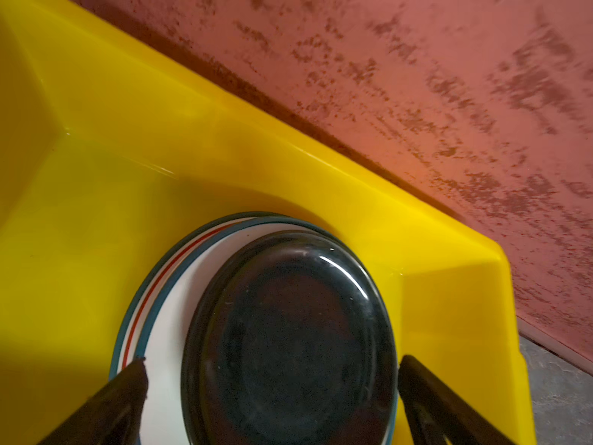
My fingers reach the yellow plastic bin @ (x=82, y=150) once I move 13 centimeters left, 5 centimeters up and 13 centimeters forward.
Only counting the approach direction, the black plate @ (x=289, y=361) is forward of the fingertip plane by 5 centimeters.
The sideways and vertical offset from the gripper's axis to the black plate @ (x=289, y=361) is 1 centimeter right and 6 centimeters down.
